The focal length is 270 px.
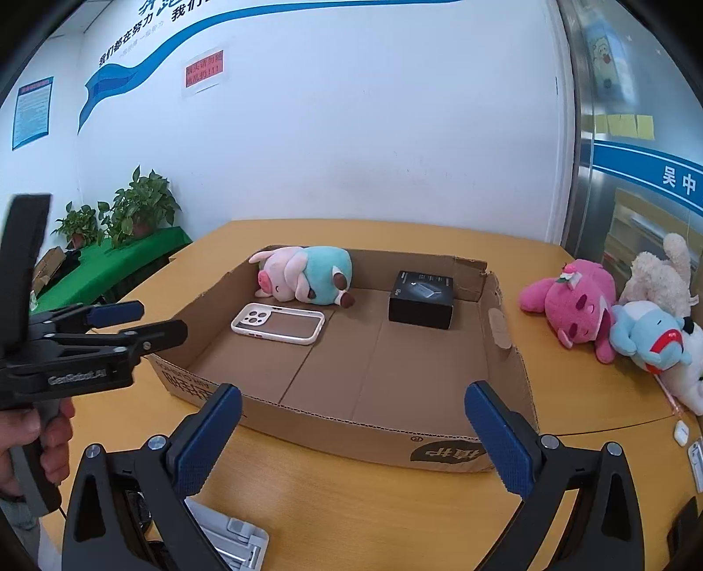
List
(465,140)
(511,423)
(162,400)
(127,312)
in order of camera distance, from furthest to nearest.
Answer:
(465,140), (162,400), (127,312), (511,423)

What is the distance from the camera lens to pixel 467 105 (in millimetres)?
626

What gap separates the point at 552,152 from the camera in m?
0.617

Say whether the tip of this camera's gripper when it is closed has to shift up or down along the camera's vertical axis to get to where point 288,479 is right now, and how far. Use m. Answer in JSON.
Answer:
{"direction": "down", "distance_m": 0.137}

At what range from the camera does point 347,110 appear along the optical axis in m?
0.727

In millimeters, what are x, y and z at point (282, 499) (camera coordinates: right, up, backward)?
(-67, -186, -203)

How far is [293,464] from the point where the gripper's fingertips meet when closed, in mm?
177

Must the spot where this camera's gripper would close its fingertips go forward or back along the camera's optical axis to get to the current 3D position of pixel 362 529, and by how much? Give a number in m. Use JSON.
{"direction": "forward", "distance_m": 0.050}

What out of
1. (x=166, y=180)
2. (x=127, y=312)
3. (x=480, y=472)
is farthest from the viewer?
(x=166, y=180)

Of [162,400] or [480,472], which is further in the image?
[162,400]

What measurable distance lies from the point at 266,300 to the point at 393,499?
0.388 m

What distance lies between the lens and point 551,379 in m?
0.301

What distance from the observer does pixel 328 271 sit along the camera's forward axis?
16.18 inches

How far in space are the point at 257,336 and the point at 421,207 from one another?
71.4 cm

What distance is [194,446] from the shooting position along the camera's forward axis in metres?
0.065

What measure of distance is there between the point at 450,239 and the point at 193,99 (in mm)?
1197

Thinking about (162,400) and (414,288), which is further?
(414,288)

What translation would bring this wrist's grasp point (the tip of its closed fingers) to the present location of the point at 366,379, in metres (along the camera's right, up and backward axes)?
(0.017, -0.057, -0.200)

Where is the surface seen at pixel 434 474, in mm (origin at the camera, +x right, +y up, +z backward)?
(82, -169, -221)

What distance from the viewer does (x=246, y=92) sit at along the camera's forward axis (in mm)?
730

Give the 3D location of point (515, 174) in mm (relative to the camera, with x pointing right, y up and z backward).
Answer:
(548, 437, -706)

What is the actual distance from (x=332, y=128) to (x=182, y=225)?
2.904 ft

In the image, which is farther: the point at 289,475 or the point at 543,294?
the point at 543,294

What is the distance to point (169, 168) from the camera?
0.956 meters

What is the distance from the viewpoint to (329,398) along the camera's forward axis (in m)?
0.305

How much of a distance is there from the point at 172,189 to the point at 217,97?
50.9 centimetres

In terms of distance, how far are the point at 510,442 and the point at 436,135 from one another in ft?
2.954
